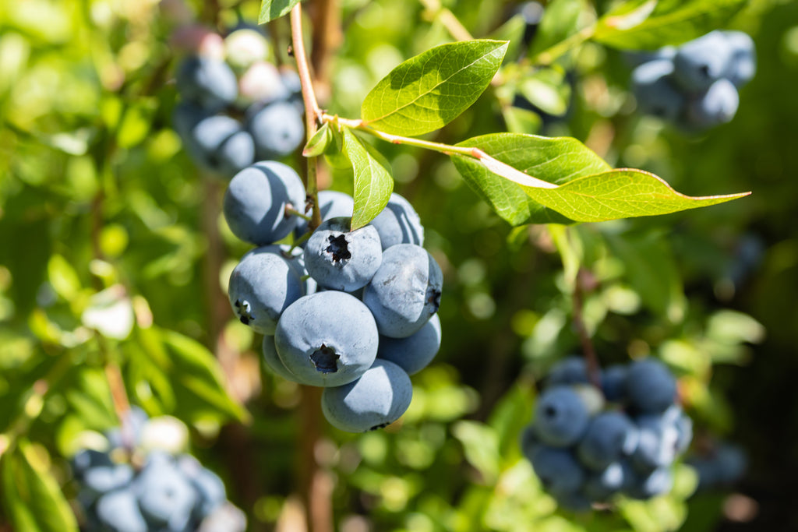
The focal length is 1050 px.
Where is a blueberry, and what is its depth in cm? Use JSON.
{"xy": [326, 339], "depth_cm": 15.9}
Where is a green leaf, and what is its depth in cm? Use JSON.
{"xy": [571, 178], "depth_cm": 17.3}
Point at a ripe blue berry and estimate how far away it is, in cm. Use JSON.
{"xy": [368, 399], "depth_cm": 16.8}
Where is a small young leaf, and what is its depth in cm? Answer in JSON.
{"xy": [432, 88], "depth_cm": 17.1}
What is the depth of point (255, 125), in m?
0.237
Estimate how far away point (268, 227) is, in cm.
17.7
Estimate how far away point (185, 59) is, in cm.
23.9
